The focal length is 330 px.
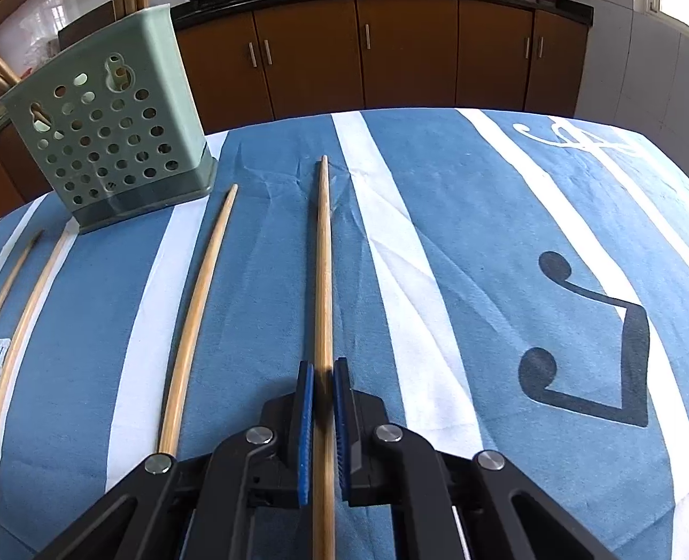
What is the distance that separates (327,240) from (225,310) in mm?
65

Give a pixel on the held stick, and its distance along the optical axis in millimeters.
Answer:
(196,314), 152 millimeters

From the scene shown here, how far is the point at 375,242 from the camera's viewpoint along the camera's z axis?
0.180 meters

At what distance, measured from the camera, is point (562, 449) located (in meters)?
0.101

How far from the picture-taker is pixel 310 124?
0.285m

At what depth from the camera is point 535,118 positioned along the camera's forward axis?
0.301m

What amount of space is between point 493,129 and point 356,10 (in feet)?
3.578

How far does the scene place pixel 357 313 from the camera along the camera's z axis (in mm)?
151

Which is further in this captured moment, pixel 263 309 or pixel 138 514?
pixel 263 309

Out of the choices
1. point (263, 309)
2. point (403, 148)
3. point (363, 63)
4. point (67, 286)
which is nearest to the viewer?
point (263, 309)

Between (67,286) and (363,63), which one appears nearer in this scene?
(67,286)

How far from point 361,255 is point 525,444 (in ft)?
0.402

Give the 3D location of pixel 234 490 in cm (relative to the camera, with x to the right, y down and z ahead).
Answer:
(-2.2, 4.3, 5.4)

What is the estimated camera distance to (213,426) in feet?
0.390

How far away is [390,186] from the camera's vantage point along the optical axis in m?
0.214

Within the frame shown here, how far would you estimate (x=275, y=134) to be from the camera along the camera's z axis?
27.7cm

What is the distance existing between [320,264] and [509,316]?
0.322ft

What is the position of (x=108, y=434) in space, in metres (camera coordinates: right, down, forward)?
(-0.110, 0.073, 0.114)
